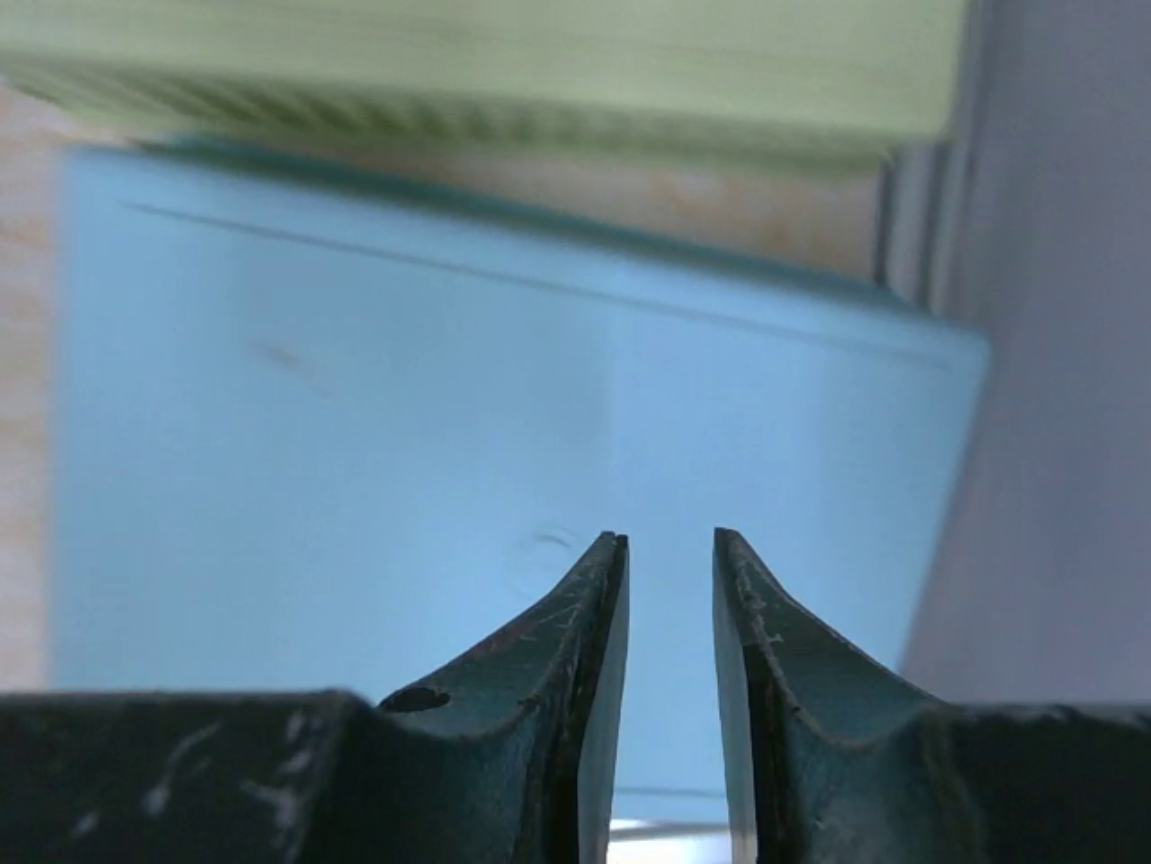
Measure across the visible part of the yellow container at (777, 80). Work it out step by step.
Real size ≈ 26.3 cm
Edge pixels: (11, 81), (954, 81)
Size in the image = 954 − 11 = 943 px
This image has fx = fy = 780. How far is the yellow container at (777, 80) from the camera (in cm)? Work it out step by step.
Distance = focal length × real size / size in the image = 780 × 26.3 / 943 = 21.8 cm
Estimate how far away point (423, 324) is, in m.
0.214
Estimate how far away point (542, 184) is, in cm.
28.9
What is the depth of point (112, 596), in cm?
21.5
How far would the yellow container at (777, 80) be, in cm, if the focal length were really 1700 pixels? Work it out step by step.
Distance = focal length × real size / size in the image = 1700 × 26.3 / 943 = 47.4 cm
